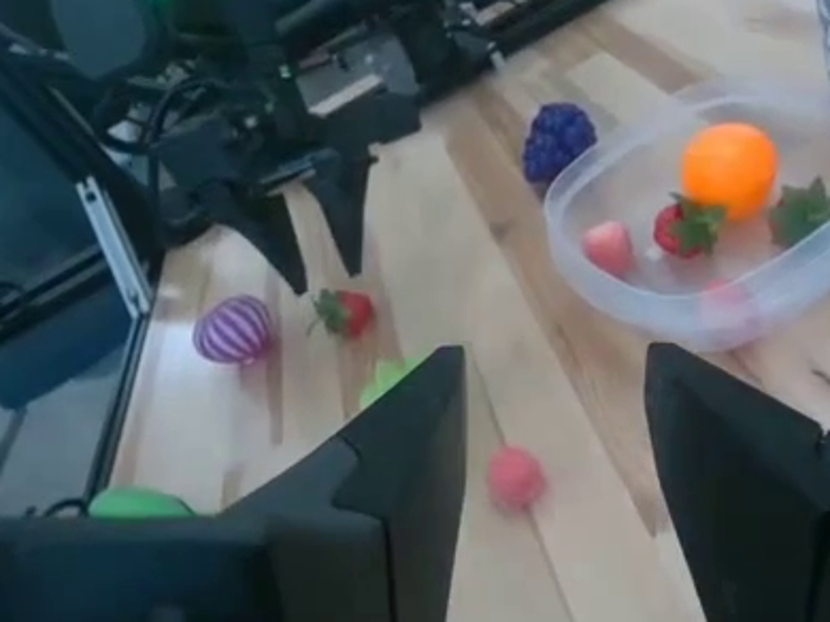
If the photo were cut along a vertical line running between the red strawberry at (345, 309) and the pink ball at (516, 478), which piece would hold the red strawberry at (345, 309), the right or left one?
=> left
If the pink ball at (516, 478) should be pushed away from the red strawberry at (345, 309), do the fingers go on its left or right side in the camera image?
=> left
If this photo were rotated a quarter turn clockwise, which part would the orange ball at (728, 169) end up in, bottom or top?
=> bottom
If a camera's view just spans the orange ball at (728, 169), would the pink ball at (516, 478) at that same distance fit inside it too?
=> yes
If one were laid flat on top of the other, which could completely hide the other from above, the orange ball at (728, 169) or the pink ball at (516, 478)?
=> the orange ball
